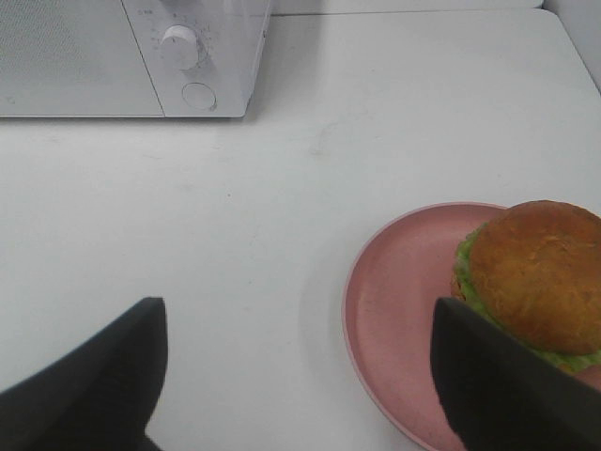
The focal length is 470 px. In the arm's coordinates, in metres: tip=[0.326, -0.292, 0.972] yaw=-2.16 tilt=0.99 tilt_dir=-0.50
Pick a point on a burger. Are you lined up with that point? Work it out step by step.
Burger: pixel (534, 274)
Spot straight below the gripper: below the picture
Error right in the picture ≈ 0.120 m
Error up in the picture ≈ 0.081 m
Picture right, in the arm's axes = (cos(yaw), sin(yaw)) = (cos(-2.16), sin(-2.16)) = (-0.556, -0.831)
Picture up, in the arm's axes = (-sin(yaw), cos(yaw)) = (0.831, -0.556)
Move = error right × picture right + error up × picture up = 0.120 × (-0.556, -0.831) + 0.081 × (0.831, -0.556) = (0.001, -0.145) m
Goal = tip + move = (0.326, -0.292) + (0.001, -0.145) = (0.327, -0.437) m
Distance to move = √(0.001² + (-0.145)²) = 0.145 m
Lined up (within 0.02 m)? 0.145 ≥ 0.02, so no
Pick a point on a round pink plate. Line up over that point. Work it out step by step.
Round pink plate: pixel (399, 311)
Spot straight below the gripper: below the picture
Error right in the picture ≈ 0.053 m
Error up in the picture ≈ 0.105 m
Picture right, in the arm's axes = (cos(yaw), sin(yaw)) = (cos(-2.16), sin(-2.16)) = (-0.556, -0.831)
Picture up, in the arm's axes = (-sin(yaw), cos(yaw)) = (0.831, -0.556)
Move = error right × picture right + error up × picture up = 0.053 × (-0.556, -0.831) + 0.105 × (0.831, -0.556) = (0.058, -0.102) m
Goal = tip + move = (0.326, -0.292) + (0.058, -0.102) = (0.384, -0.394) m
Distance to move = √(0.058² + (-0.102)²) = 0.117 m
Lined up before the move (within 0.02 m)? 0.117 ≥ 0.02, so no
